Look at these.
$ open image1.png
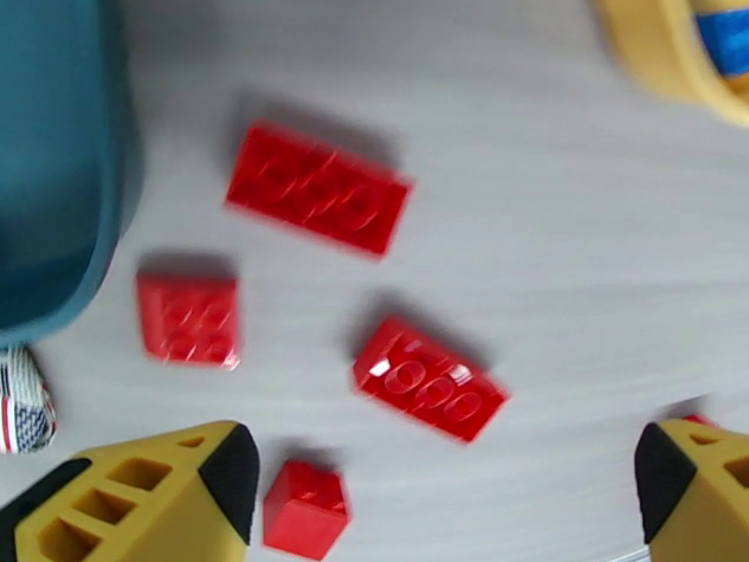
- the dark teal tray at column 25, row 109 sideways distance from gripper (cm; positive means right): -17.6
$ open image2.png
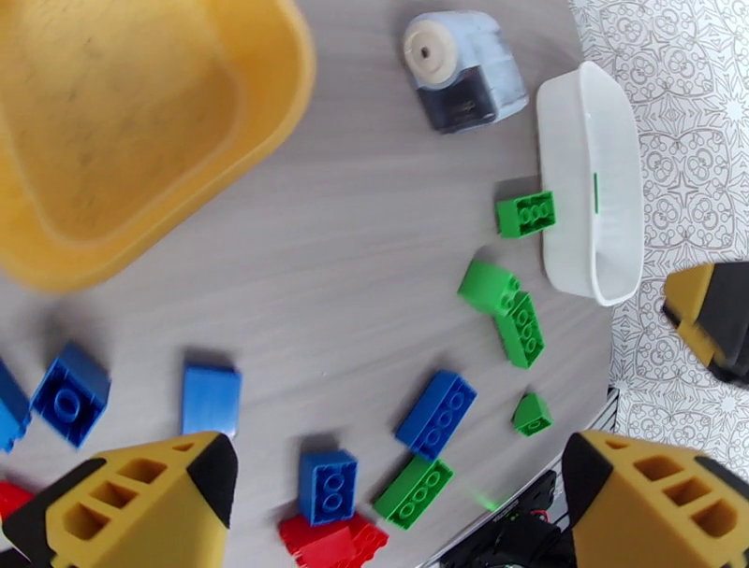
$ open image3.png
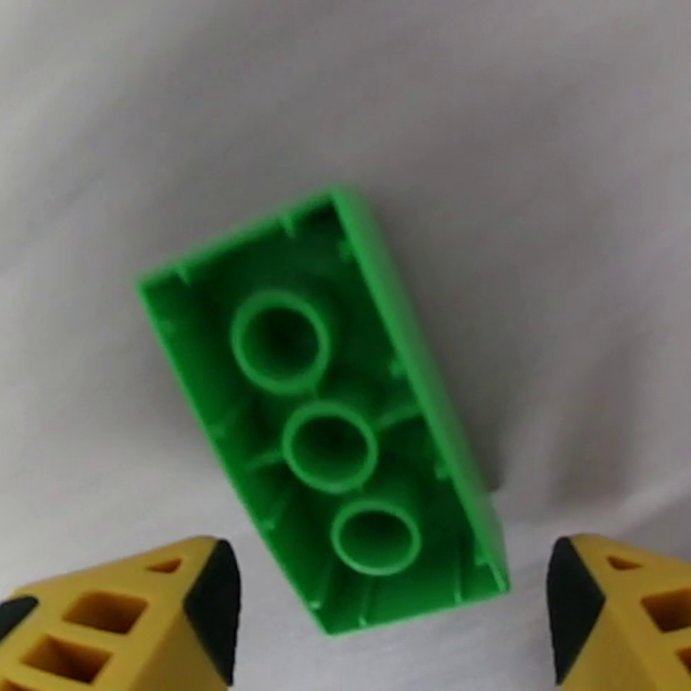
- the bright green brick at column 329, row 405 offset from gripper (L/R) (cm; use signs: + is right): -1.2
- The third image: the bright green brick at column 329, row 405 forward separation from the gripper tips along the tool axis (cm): 0.5
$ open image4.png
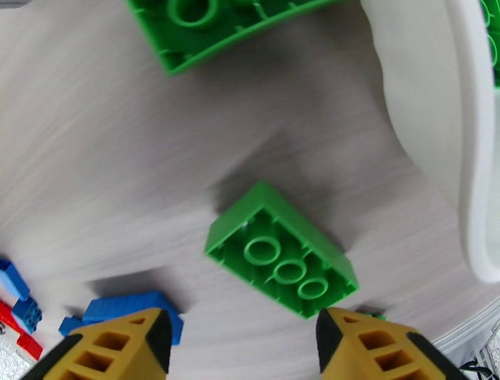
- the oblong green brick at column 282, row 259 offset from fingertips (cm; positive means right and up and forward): [+1.1, +1.9, +1.7]
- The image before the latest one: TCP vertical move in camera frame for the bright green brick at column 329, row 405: up
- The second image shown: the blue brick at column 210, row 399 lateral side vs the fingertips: left
